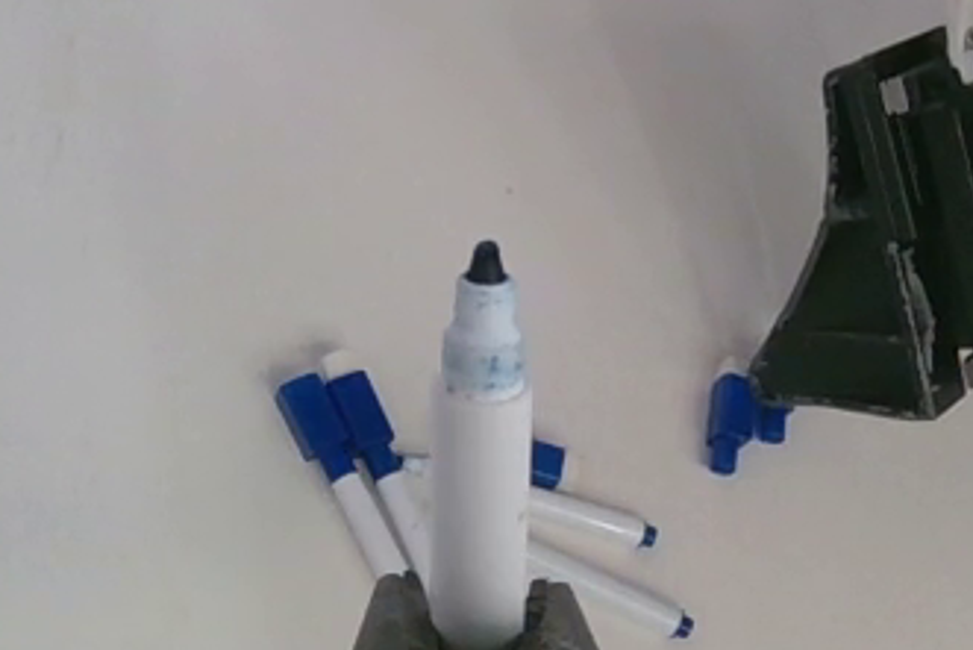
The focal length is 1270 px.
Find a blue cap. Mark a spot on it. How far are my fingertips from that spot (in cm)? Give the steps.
Where the fingertips would meet: pixel (489, 606), depth ≈ 14.9 cm
Blue cap: pixel (301, 398), depth ≈ 37.6 cm
Ahead = object depth − fingertip depth = 37.6 − 14.9 = 22.7 cm
Right of the fingertips ≈ -5.8 cm
Down from the fingertips ≈ -3.5 cm
Total distance = √(ahead² + right² + down²) = √(22.7² + (-5.8)² + (-3.5)²) = 23.7 cm
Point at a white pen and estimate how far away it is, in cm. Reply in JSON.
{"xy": [483, 389], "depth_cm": 10.9}
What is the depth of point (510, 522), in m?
0.116
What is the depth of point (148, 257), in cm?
38.9
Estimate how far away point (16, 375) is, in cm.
36.3
